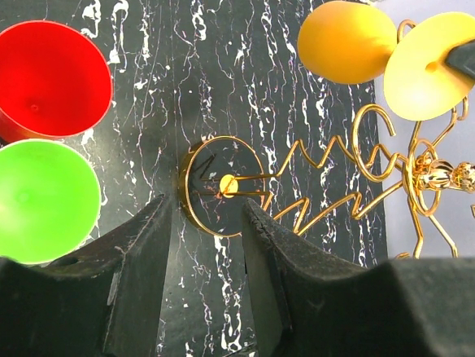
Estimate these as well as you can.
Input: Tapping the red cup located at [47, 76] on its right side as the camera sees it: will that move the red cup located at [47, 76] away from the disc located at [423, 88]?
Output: yes
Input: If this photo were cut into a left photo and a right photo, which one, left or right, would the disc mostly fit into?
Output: right
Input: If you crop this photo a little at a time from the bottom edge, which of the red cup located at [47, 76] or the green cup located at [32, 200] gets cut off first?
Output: the green cup
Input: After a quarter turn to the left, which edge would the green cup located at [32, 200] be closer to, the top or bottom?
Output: bottom
